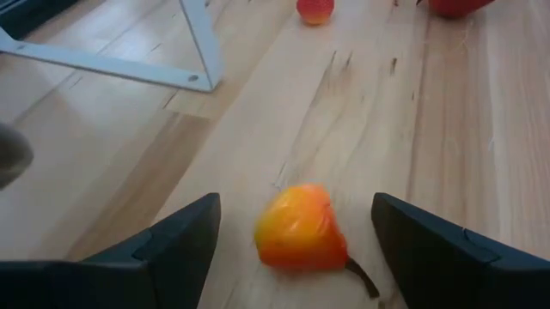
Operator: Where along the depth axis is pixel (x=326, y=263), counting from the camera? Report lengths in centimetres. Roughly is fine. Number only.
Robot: 9
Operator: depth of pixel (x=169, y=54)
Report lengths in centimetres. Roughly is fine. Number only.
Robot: 20
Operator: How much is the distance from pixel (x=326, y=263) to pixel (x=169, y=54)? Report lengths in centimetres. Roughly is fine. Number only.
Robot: 18
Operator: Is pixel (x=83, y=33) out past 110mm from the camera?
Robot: yes
